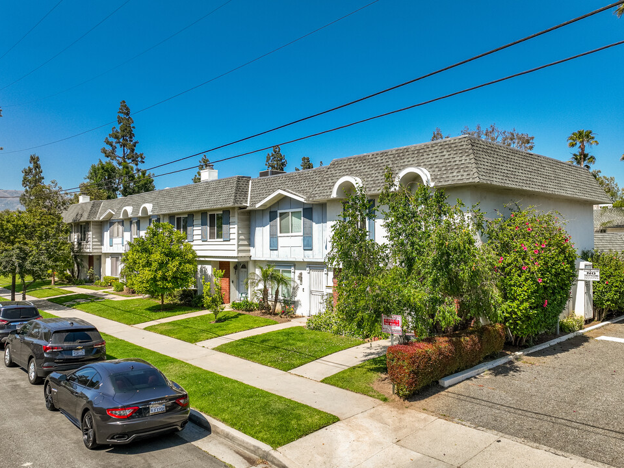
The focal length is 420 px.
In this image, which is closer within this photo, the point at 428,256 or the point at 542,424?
the point at 542,424

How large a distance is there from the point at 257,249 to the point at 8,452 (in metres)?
15.5

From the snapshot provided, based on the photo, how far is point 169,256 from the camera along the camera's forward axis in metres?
22.3

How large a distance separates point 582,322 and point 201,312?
17.6m

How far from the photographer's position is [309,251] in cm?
1969

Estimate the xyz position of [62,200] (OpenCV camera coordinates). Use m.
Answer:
(-30.91, -4.15, 53.18)

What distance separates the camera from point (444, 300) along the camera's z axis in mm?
10227

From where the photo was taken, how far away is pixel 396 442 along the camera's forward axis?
305 inches

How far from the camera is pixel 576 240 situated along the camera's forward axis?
725 inches

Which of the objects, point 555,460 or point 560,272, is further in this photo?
point 560,272

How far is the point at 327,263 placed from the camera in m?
11.5

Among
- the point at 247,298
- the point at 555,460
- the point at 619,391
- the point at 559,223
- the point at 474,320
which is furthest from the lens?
the point at 247,298

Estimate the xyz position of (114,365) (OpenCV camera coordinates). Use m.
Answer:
(-4.04, 2.69, 8.74)

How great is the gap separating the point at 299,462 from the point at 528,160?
48.0 ft

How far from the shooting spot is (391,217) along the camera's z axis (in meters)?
11.1

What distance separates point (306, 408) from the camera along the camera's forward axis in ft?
30.6

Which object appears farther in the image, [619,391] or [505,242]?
[505,242]

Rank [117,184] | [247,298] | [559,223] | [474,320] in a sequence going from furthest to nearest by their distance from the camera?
[117,184] → [247,298] → [559,223] → [474,320]

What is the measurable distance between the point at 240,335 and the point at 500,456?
37.9 ft

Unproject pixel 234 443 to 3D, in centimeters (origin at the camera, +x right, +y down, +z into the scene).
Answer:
(-148, 403, 813)

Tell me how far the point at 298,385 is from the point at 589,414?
21.7ft

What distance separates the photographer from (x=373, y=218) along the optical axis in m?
11.5

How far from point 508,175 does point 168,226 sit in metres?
17.2
